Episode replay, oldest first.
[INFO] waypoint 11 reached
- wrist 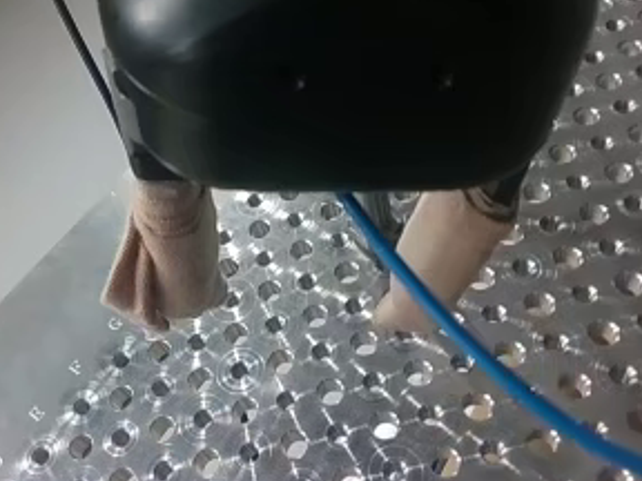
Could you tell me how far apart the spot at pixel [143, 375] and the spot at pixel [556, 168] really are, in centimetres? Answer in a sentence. The Euclidean distance from the spot at pixel [143, 375] to the spot at pixel [556, 168] measures 16.3 centimeters.
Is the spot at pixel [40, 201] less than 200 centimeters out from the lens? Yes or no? yes
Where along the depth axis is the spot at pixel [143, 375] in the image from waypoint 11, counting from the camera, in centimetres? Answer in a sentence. The image puts the spot at pixel [143, 375] in the image from waypoint 11 at a depth of 23.0 centimeters.
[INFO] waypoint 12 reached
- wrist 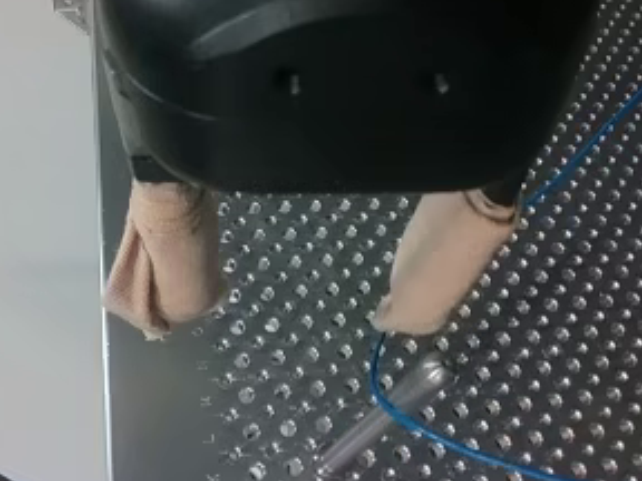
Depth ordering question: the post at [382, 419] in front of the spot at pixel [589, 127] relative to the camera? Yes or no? yes
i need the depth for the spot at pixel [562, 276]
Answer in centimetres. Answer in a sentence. The distance between the lens and the spot at pixel [562, 276] is 45.5 centimeters.
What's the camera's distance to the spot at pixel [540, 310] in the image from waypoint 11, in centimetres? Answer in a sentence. From the lens, the spot at pixel [540, 310] in the image from waypoint 11 is about 22.1 centimeters away.
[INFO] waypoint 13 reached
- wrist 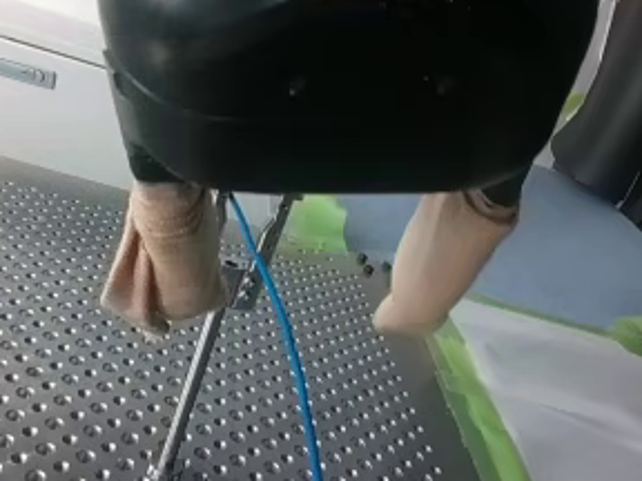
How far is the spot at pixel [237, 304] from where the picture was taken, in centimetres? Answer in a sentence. The camera is separated from the spot at pixel [237, 304] by 30.9 centimeters.
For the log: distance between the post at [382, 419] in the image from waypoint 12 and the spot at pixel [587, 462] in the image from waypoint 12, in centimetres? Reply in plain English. Straight-line distance, the post at [382, 419] in the image from waypoint 12 to the spot at pixel [587, 462] in the image from waypoint 12: 17.9 centimeters.
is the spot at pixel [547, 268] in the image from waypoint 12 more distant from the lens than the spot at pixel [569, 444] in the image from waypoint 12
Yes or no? yes
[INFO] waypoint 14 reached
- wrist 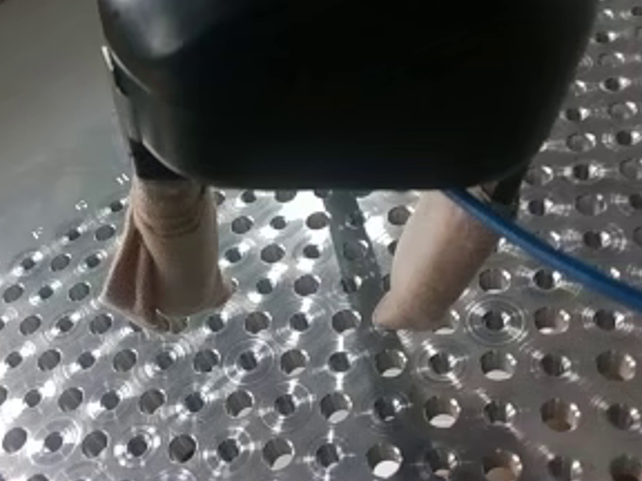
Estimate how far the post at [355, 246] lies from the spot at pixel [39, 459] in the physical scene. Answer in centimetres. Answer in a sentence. The post at [355, 246] lies at a distance from the spot at pixel [39, 459] of about 11.8 centimeters.
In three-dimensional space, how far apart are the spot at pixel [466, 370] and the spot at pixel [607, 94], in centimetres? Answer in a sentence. Measured point to point, the spot at pixel [466, 370] and the spot at pixel [607, 94] are 12.0 centimeters apart.
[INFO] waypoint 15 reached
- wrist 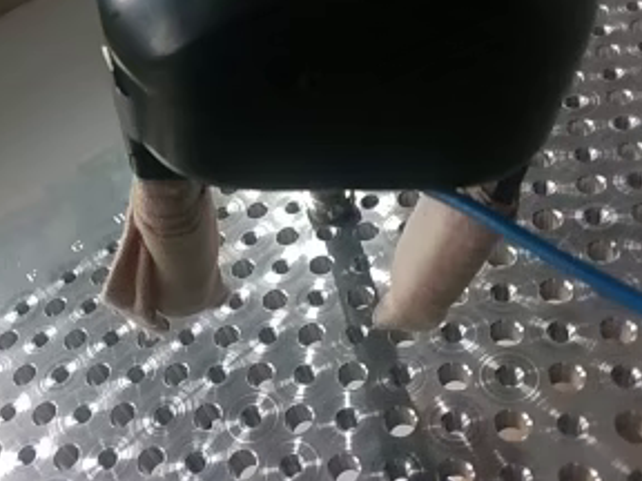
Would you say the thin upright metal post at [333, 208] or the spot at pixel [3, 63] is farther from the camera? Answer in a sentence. Of the pair the thin upright metal post at [333, 208] and the spot at pixel [3, 63], the one farther out is the spot at pixel [3, 63].
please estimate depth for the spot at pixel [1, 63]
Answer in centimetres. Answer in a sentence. The spot at pixel [1, 63] lies at roughly 192.8 centimeters from the camera.
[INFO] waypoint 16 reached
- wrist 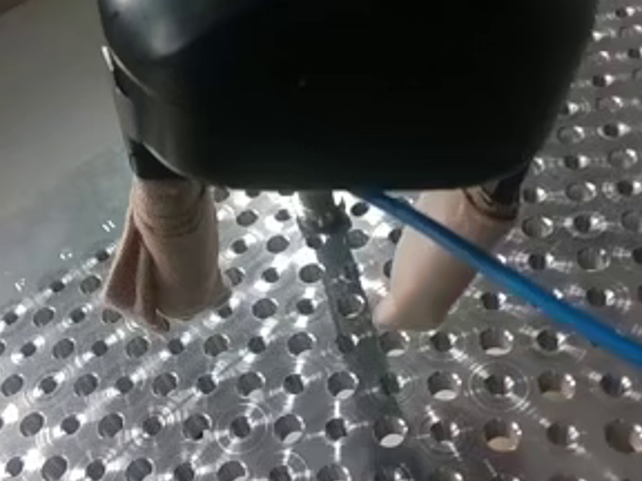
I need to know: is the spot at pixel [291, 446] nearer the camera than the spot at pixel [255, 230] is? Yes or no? yes
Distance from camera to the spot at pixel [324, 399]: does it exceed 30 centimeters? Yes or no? no
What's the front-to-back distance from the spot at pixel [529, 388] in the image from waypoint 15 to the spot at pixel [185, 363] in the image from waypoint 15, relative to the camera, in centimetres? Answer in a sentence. Subtracting the depth of the spot at pixel [529, 388] in the image from waypoint 15 from that of the spot at pixel [185, 363] in the image from waypoint 15 gives 3.0 centimeters.
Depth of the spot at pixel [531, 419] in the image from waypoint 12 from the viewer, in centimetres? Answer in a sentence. The z-distance from the camera to the spot at pixel [531, 419] in the image from waypoint 12 is 39.7 centimeters.
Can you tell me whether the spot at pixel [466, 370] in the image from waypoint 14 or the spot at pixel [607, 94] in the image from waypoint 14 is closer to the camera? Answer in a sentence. Comparing the spot at pixel [466, 370] in the image from waypoint 14 and the spot at pixel [607, 94] in the image from waypoint 14, the smaller distance from the camera belongs to the spot at pixel [466, 370] in the image from waypoint 14.
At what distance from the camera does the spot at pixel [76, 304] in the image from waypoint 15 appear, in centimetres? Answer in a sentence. The camera is separated from the spot at pixel [76, 304] in the image from waypoint 15 by 24.1 centimeters.
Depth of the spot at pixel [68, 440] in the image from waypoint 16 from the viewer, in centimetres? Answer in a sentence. The image puts the spot at pixel [68, 440] in the image from waypoint 16 at a depth of 20.2 centimeters.
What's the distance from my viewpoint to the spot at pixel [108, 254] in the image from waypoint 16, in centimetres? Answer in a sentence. The image puts the spot at pixel [108, 254] in the image from waypoint 16 at a depth of 25.4 centimeters.
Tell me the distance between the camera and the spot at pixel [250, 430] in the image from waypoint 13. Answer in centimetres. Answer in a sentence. Measured from the camera, the spot at pixel [250, 430] in the image from waypoint 13 is 40.8 centimeters away.
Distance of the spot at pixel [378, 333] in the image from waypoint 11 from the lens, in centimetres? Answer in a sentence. The image puts the spot at pixel [378, 333] in the image from waypoint 11 at a depth of 22.6 centimeters.
